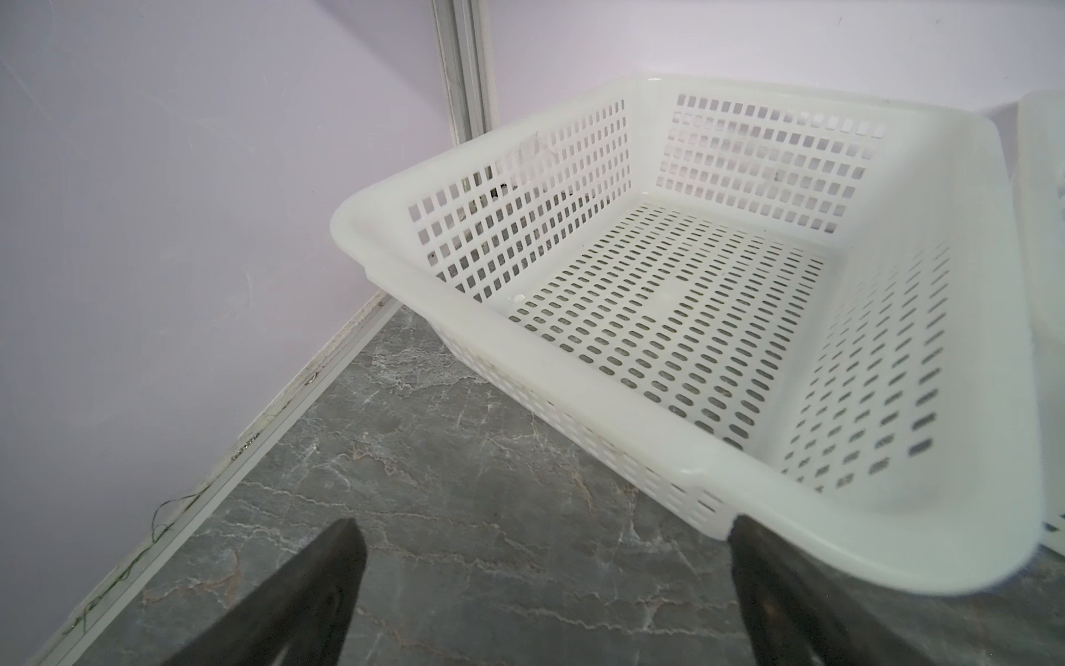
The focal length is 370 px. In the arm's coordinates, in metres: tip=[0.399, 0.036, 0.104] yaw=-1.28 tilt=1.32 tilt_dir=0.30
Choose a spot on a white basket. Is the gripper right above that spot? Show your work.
White basket: pixel (723, 267)
Where the gripper would land: (542, 639)
Gap right in the image ≈ 0.154 m
Gap up in the image ≈ 0.227 m
Image right, in the arm's axes = (cos(yaw), sin(yaw)) = (cos(-1.28), sin(-1.28)) = (0.287, -0.958)
Image up, in the arm's axes = (-sin(yaw), cos(yaw)) = (0.958, 0.287)
Move = gap right × image right + gap up × image up = 0.154 × (0.287, -0.958) + 0.227 × (0.958, 0.287) = (0.262, -0.082) m
Goal = tip + move = (0.399, 0.036) + (0.262, -0.082) = (0.661, -0.046) m
Length of the move = √(0.262² + (-0.082)²) = 0.275 m
Lined up (within 0.02 m)? 0.275 ≥ 0.02, so no
